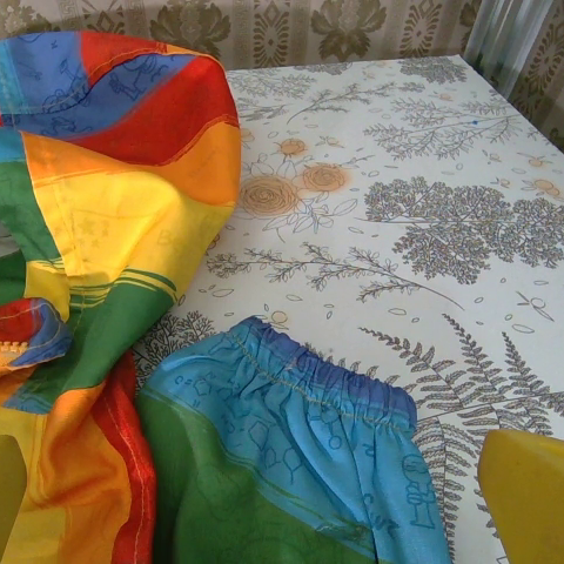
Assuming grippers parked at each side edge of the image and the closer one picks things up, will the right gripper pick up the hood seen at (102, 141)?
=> no
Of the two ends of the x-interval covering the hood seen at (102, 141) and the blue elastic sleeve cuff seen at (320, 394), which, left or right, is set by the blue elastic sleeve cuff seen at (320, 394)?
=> right
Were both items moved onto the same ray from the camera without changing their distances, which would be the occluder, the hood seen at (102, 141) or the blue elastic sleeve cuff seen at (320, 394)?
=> the blue elastic sleeve cuff
